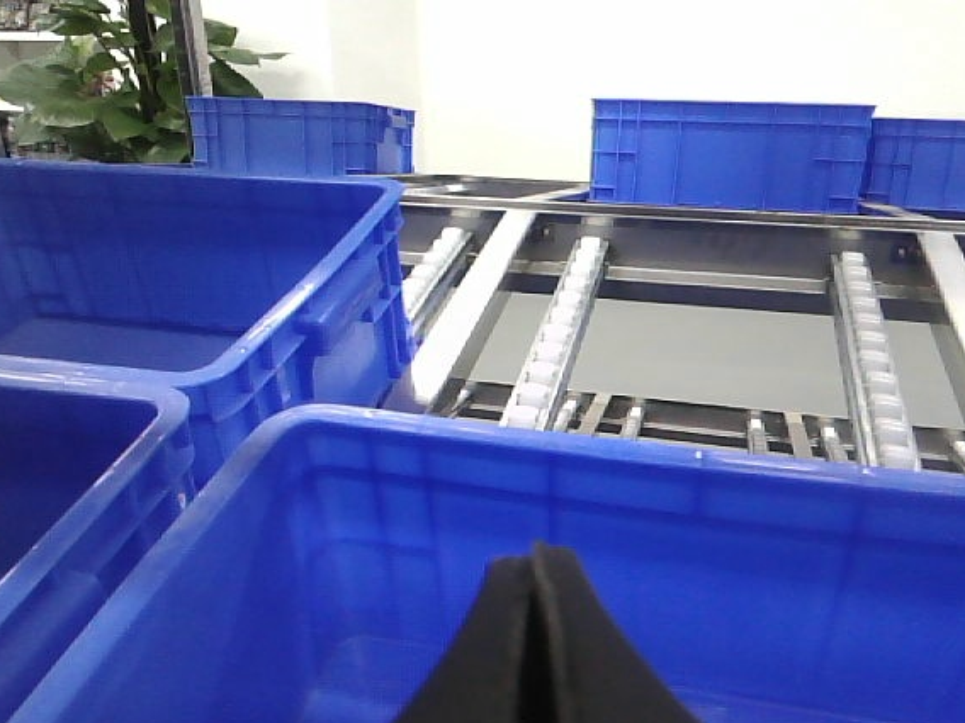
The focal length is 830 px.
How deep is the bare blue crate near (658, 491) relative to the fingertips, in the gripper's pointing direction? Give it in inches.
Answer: 10.0
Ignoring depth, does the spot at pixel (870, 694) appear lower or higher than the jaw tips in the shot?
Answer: lower
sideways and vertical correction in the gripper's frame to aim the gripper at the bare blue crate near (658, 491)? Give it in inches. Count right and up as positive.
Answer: [+2.4, -4.4]
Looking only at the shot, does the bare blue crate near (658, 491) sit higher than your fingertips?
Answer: yes
